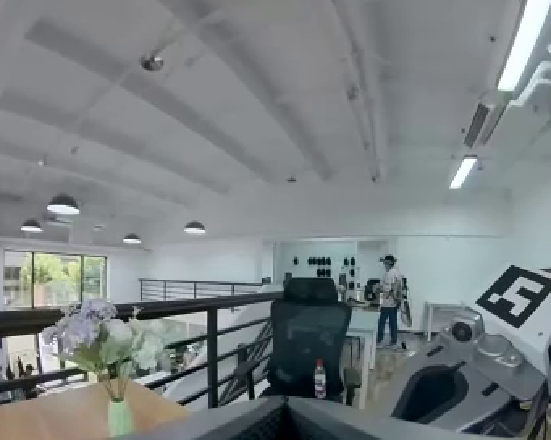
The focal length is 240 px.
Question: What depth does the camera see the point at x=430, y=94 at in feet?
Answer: 8.8 feet.

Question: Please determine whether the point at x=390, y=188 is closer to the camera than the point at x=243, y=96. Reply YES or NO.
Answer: NO.

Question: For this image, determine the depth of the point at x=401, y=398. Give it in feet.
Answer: 0.5 feet.

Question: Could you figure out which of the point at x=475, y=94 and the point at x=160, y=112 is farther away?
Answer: The point at x=160, y=112.

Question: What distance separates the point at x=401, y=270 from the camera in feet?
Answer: 14.6 feet.

